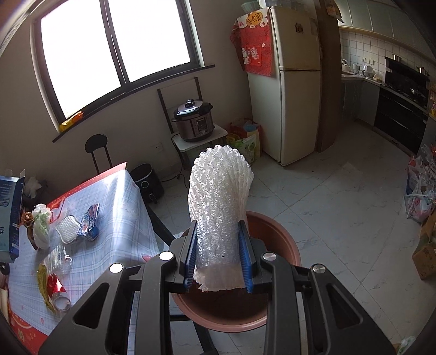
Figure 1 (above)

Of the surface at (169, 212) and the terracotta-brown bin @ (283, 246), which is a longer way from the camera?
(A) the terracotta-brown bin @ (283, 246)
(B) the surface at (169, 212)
B
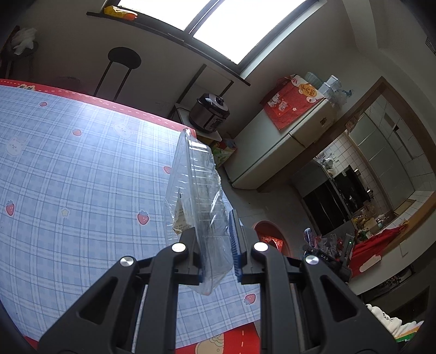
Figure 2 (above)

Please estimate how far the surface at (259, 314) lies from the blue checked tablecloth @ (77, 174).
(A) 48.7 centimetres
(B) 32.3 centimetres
A
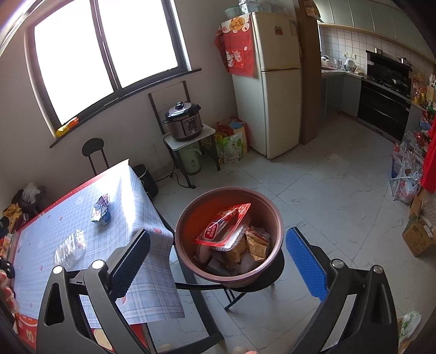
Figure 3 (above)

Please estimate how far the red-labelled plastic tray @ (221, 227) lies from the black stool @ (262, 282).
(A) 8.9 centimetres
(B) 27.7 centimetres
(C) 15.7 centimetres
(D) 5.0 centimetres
B
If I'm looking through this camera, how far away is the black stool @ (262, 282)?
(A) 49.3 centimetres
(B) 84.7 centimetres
A
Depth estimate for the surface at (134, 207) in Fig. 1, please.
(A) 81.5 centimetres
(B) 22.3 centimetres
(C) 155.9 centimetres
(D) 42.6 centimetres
D
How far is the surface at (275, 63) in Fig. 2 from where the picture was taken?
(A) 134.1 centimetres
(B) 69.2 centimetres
A
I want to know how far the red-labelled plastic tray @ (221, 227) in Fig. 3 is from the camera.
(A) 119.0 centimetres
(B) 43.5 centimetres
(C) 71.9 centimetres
B
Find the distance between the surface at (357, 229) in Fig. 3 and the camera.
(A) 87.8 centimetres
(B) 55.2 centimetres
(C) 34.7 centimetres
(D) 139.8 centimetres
A
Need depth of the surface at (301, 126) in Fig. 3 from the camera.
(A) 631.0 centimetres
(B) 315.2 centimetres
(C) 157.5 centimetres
C
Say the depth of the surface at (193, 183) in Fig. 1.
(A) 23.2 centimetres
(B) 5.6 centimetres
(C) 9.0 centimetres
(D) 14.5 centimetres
D
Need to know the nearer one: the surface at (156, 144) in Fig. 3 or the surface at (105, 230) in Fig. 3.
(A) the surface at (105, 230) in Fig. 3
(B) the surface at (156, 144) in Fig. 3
A
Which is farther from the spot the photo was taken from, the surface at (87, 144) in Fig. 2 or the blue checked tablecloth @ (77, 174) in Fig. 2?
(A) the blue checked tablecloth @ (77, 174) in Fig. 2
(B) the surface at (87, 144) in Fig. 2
B
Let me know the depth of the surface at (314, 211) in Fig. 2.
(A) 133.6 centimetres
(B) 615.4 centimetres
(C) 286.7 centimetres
C
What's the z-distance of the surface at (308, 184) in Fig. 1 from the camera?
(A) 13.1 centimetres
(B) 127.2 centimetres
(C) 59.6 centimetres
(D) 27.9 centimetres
B
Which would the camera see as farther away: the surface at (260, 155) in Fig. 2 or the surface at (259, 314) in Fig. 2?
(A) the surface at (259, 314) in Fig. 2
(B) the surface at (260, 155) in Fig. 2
B
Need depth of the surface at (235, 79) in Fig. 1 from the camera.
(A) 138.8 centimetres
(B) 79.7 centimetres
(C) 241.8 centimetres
A
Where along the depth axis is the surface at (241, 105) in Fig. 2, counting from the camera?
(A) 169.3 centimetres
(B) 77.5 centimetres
A
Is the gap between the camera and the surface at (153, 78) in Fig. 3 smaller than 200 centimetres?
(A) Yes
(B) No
A
